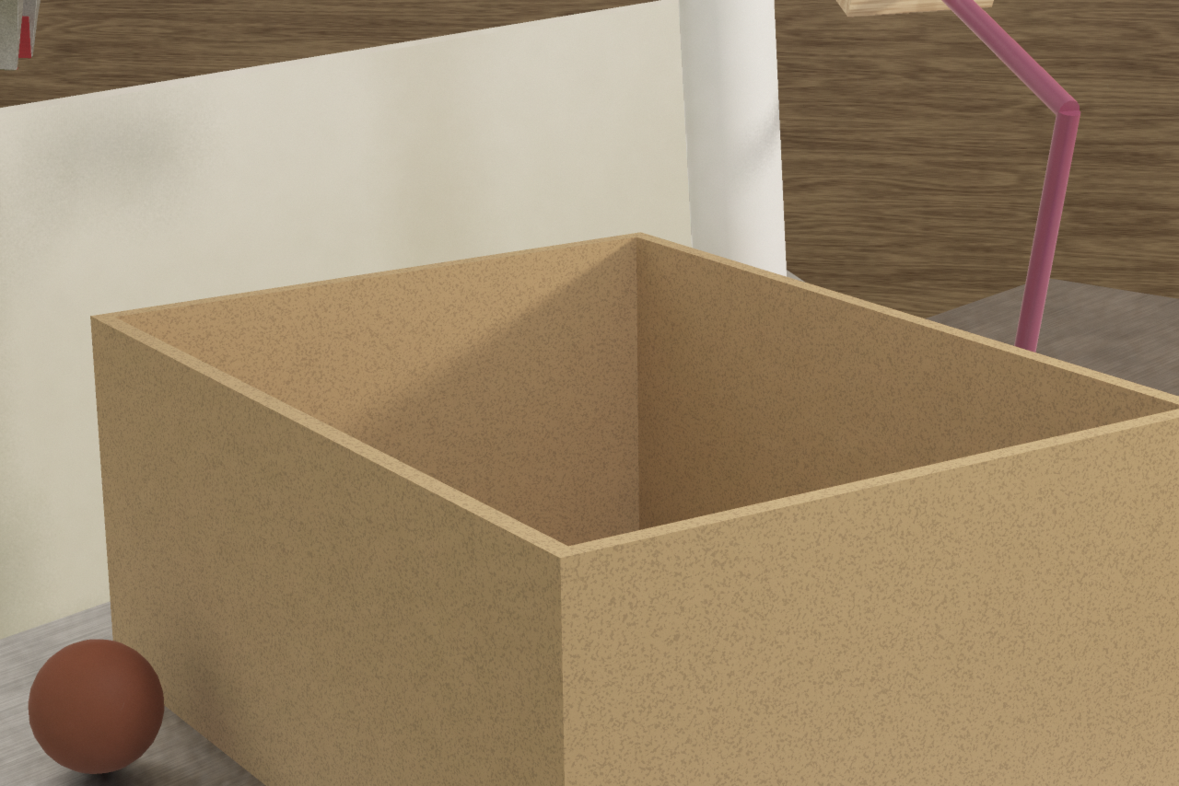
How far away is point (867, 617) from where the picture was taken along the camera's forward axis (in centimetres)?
90.9

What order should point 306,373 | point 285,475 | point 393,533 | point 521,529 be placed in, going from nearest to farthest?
point 521,529 < point 393,533 < point 285,475 < point 306,373

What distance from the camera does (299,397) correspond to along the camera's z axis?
3.978ft

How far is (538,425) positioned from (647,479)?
0.072m

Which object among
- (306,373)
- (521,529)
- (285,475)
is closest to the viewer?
(521,529)

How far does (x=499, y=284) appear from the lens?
1.260 m

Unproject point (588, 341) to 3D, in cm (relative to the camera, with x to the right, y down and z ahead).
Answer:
(-0.1, -2.6, 129.6)

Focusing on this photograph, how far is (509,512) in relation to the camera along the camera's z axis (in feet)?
4.244

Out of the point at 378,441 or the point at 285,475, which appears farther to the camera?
the point at 378,441

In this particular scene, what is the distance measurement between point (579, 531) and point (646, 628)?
466mm

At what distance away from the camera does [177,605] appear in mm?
1121

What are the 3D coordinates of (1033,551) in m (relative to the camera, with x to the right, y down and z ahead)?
(0.165, 0.059, 0.947)

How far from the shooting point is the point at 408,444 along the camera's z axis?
1.252 m

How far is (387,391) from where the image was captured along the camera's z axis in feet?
4.063

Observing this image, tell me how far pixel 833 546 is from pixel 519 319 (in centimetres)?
40.7

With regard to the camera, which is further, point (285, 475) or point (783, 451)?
point (783, 451)

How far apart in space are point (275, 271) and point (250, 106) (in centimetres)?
11.9

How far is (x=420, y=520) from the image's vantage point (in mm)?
910

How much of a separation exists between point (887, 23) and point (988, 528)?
2.608 m

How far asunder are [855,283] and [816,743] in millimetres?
2697

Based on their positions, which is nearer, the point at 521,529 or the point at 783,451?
the point at 521,529

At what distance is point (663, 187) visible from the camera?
2089mm

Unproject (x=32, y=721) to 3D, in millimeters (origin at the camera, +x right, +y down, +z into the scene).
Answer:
(-233, 137, 1066)
